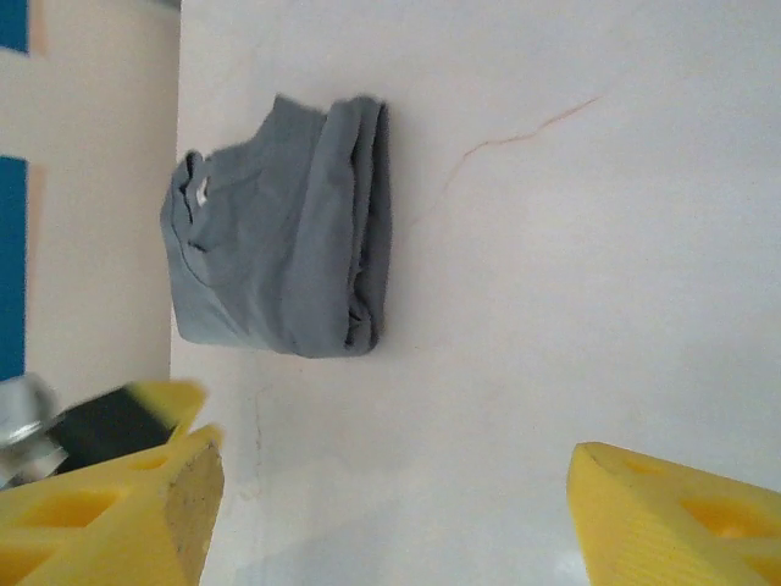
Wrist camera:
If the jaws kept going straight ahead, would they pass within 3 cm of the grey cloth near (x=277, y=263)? No
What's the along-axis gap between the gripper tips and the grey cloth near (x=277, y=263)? Roughly 20.2 cm
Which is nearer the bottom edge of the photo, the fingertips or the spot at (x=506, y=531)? The spot at (x=506, y=531)
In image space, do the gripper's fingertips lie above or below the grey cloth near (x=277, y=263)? Below
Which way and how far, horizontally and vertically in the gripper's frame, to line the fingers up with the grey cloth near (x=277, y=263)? 7.1 cm left, then 4.4 cm down
